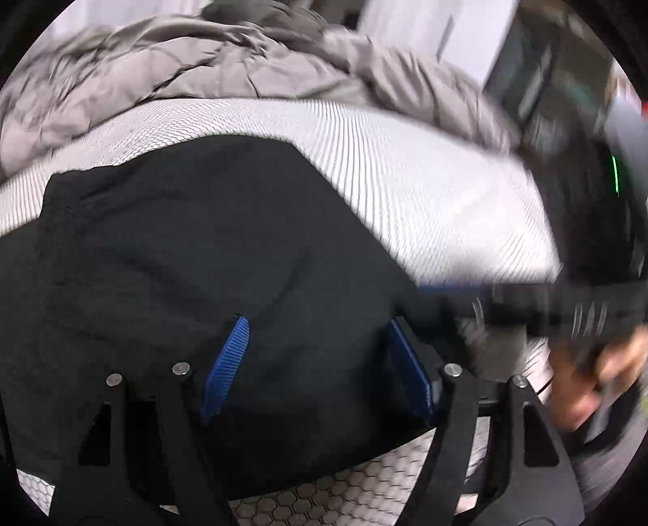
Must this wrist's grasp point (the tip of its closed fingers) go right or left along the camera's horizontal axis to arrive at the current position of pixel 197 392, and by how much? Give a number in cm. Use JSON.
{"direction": "left", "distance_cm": 3.7}

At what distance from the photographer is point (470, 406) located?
5.3 centimetres

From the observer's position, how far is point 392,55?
46.4cm

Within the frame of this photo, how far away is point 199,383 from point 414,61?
0.730 m

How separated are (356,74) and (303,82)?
145 mm

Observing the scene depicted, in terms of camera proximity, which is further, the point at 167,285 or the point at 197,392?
the point at 167,285

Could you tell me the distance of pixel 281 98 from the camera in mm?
469

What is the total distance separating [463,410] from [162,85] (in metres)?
0.669

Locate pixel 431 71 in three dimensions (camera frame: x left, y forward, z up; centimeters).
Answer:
(-29.3, 46.9, 48.3)

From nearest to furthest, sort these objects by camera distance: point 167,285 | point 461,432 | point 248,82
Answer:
1. point 461,432
2. point 167,285
3. point 248,82

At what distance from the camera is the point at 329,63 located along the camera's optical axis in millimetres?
494

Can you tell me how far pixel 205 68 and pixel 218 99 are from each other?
11.7cm

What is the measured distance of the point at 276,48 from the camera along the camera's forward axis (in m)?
0.462

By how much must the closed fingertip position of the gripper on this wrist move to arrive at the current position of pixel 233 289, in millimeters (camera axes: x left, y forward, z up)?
(42, -11, 18)

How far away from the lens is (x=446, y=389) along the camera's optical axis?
2.51 inches

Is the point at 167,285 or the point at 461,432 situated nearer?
the point at 461,432

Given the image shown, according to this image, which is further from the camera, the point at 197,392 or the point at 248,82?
the point at 248,82

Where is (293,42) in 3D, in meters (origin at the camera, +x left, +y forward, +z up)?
(0.066, 0.469, 0.558)

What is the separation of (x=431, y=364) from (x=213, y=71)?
65.6cm

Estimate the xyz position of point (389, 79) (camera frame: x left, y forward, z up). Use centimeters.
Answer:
(-17.1, 47.6, 42.9)

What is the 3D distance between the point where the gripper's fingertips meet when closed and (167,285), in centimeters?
8.2

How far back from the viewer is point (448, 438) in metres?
0.045

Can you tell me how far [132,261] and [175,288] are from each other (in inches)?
1.42

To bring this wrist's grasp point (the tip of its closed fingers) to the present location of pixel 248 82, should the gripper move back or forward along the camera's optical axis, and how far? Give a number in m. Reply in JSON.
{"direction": "forward", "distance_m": 0.316}

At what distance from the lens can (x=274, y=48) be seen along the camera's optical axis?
0.461 meters

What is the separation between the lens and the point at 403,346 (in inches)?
3.60

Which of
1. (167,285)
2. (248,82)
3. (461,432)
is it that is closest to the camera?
(461,432)
